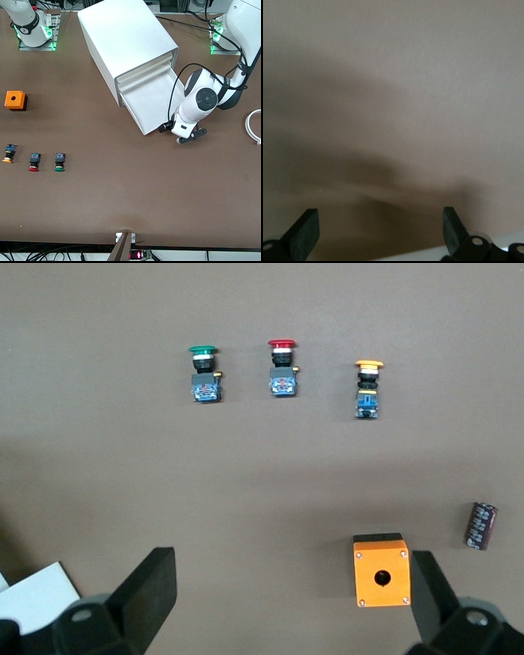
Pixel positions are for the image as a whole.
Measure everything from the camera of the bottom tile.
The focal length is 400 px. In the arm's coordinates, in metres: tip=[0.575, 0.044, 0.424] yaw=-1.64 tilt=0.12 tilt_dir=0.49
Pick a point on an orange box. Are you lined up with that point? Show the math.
Orange box: at (380, 573)
Spot straight below the gripper: (332, 450)
Offset right in the picture ≈ 0.065 m
Offset up in the picture ≈ -0.163 m
Picture right, in the arm's axes = (cos(yaw), sin(yaw)) = (cos(-1.64), sin(-1.64)) = (-0.069, -0.998)
Picture up, in the arm's axes = (-sin(yaw), cos(yaw)) = (0.998, -0.069)
Move = offset right × picture right + offset up × picture up = 0.065 × (-0.069, -0.998) + (-0.163) × (0.998, -0.069) = (-0.167, -0.054) m
Goal = tip + move = (0.575, 0.044) + (-0.167, -0.054) = (0.408, -0.010) m
Distance to move = √((-0.167)² + (-0.054)²) = 0.176 m
Lined up (within 0.02 m)? 0.176 ≥ 0.02, so no
